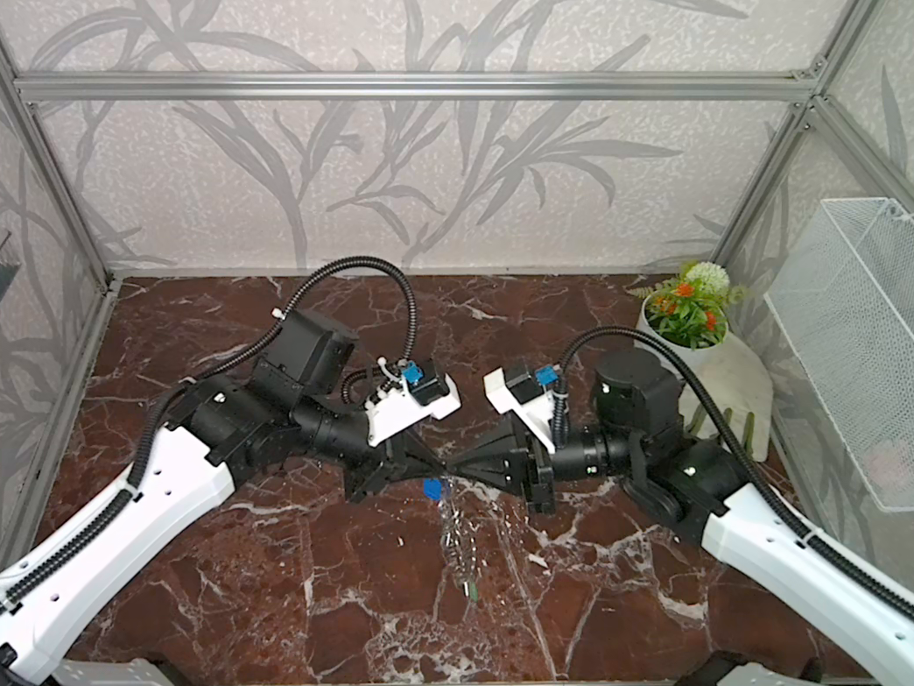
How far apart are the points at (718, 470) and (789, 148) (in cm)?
73.0
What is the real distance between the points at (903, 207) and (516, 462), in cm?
61.5
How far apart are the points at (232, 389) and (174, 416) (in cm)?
4.9
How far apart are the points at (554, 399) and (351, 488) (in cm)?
20.9
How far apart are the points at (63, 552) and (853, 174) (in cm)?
104.1
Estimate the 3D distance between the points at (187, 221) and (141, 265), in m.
0.16
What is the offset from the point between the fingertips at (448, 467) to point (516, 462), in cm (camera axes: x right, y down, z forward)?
6.1, -1.3, -3.9
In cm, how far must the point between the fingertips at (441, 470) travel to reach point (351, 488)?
10.7
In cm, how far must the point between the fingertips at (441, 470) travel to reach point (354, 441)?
11.8
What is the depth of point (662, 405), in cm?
56.8
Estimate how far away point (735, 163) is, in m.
1.11
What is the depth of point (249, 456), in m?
0.51
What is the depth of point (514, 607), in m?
0.85
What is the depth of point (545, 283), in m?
1.23
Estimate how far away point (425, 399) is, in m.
0.58
